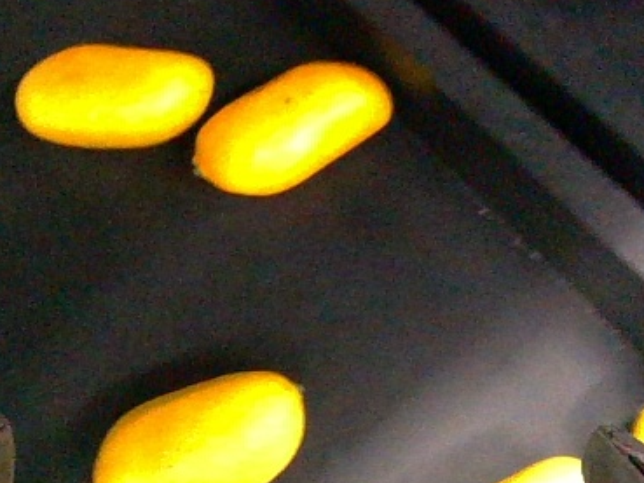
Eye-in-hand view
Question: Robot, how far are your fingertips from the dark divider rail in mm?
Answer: 295 millimetres

